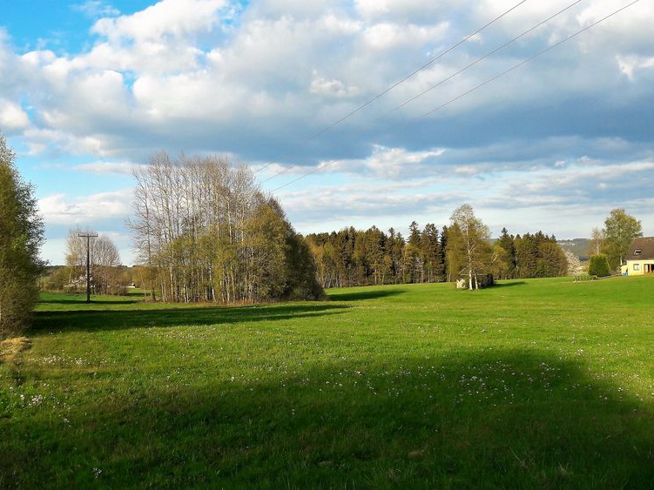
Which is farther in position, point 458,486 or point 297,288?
point 297,288

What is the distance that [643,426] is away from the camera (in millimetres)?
7688

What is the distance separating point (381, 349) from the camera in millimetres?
16798

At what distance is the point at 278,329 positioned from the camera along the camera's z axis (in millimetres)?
23902

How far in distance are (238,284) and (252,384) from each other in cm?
4864

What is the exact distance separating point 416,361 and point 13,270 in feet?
63.1

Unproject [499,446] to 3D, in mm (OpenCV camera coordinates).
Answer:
(2372, 2809, 6858)

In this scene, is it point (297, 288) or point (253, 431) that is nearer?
point (253, 431)

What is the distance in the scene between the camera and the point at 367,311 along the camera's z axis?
39326mm

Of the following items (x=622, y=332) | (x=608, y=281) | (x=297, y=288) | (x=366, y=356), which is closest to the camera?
(x=366, y=356)

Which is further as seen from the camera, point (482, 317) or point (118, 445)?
point (482, 317)

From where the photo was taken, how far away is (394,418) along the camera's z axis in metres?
8.41

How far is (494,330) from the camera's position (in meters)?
23.6

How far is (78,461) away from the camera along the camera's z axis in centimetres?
633

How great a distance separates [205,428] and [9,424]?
139 inches

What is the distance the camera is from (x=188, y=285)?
61745mm

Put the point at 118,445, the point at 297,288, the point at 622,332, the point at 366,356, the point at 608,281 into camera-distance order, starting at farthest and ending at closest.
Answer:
the point at 608,281
the point at 297,288
the point at 622,332
the point at 366,356
the point at 118,445

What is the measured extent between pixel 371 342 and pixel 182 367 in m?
8.06

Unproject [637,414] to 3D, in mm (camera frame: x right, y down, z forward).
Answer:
(5138, 2838, 8450)

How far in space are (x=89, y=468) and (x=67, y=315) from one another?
1396 inches

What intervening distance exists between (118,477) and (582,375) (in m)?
10.7

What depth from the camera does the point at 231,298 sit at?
193 feet

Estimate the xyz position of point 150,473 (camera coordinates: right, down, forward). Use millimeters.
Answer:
(-2255, 2920, 5890)
